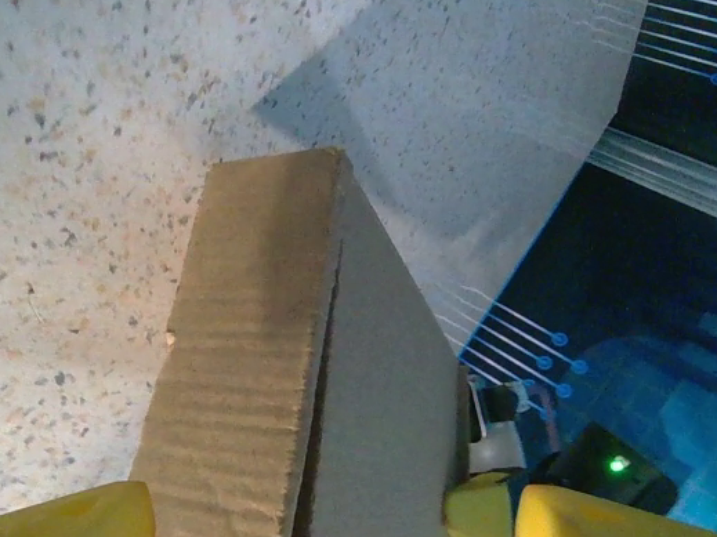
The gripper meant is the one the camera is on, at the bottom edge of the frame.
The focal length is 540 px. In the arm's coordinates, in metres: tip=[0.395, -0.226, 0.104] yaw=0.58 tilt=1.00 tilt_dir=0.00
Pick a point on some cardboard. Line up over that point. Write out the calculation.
Cardboard: pixel (303, 450)
Going straight down, the gripper lands at: (27, 270)
Offset right in the image ~ 0.009 m
Offset up in the image ~ -0.013 m
Image right, in the arm's axes = (cos(yaw), sin(yaw)) = (cos(0.58), sin(0.58)) = (0.836, 0.548)
Image up, in the arm's axes = (-sin(yaw), cos(yaw)) = (-0.548, 0.836)
Move = offset right * image right + offset up * image up = 0.009 * (0.836, 0.548) + (-0.013) * (-0.548, 0.836) = (0.015, -0.006) m
New position = tip + move = (0.395, -0.226) + (0.015, -0.006) = (0.410, -0.232) m
Distance to move = sqrt(0.015**2 + (-0.006)**2) = 0.016 m
Lined up to begin with (within 0.02 m)? 0.016 < 0.02, so yes
